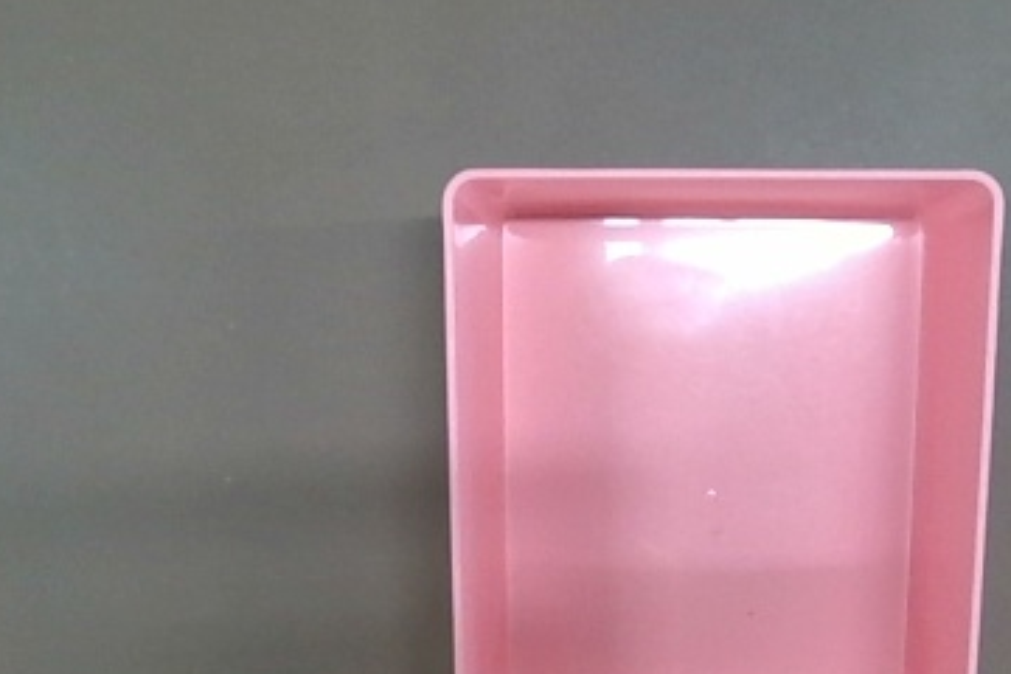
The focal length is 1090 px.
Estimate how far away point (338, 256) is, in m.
0.567
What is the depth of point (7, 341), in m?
0.578
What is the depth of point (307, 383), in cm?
57.9
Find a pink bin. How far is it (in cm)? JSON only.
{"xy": [720, 374], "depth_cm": 57.4}
